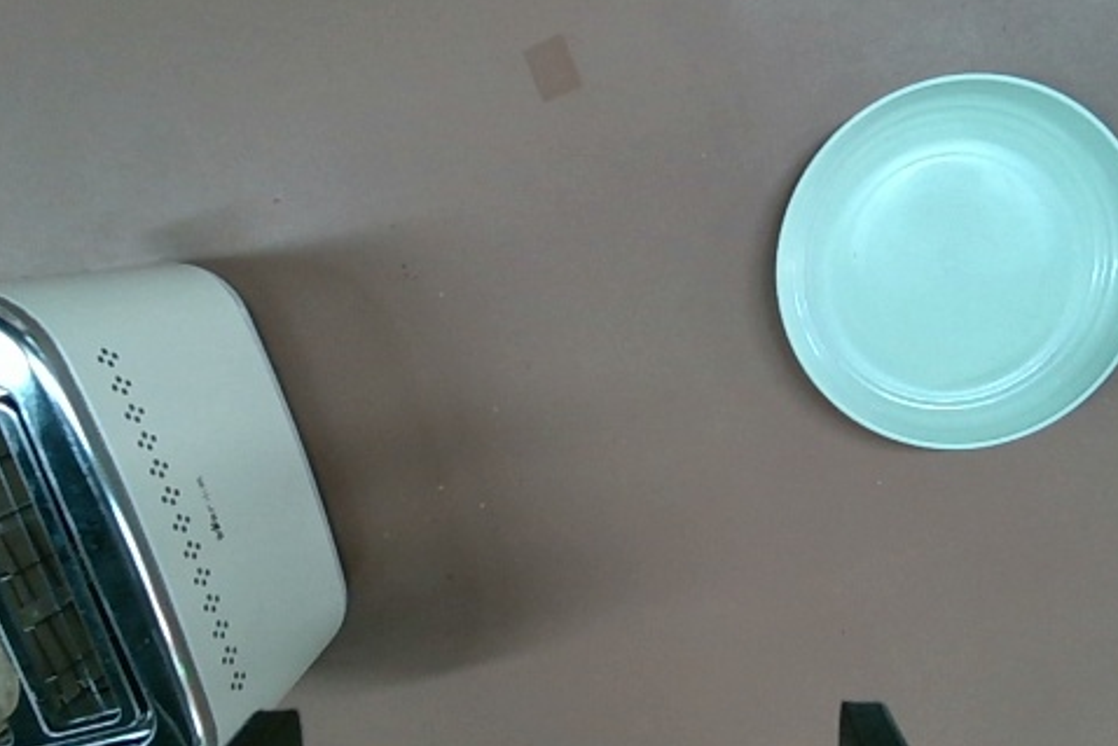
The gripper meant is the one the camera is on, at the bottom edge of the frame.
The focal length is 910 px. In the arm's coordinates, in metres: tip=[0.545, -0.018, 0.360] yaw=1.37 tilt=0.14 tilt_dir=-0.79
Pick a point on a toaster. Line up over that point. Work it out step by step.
Toaster: at (90, 438)
Going straight down, the gripper lands at: (665, 362)
Gap right in the image ~ -0.226 m
Gap up in the image ~ 0.003 m
Image right, in the arm's axes = (cos(yaw), sin(yaw)) = (cos(1.37), sin(1.37)) = (0.199, 0.980)
Image up, in the arm's axes = (-sin(yaw), cos(yaw)) = (-0.980, 0.199)
Move = gap right * image right + gap up * image up = -0.226 * (0.199, 0.980) + 0.003 * (-0.980, 0.199) = (-0.048, -0.221) m
New position = tip + move = (0.545, -0.018) + (-0.048, -0.221) = (0.497, -0.239) m
Distance to move = sqrt((-0.048)**2 + (-0.221)**2) = 0.226 m
Lined up already (within 0.02 m)? 0.226 >= 0.02, so no
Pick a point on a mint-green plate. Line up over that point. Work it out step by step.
Mint-green plate: at (967, 244)
Going straight down, the gripper lands at: (665, 362)
Gap right in the image ~ 0.167 m
Gap up in the image ~ 0.066 m
Image right, in the arm's axes = (cos(yaw), sin(yaw)) = (cos(1.37), sin(1.37)) = (0.199, 0.980)
Image up, in the arm's axes = (-sin(yaw), cos(yaw)) = (-0.980, 0.199)
Move = gap right * image right + gap up * image up = 0.167 * (0.199, 0.980) + 0.066 * (-0.980, 0.199) = (-0.031, 0.177) m
New position = tip + move = (0.545, -0.018) + (-0.031, 0.177) = (0.514, 0.159) m
Distance to move = sqrt((-0.031)**2 + 0.177**2) = 0.180 m
Lined up already (within 0.02 m)? 0.180 >= 0.02, so no
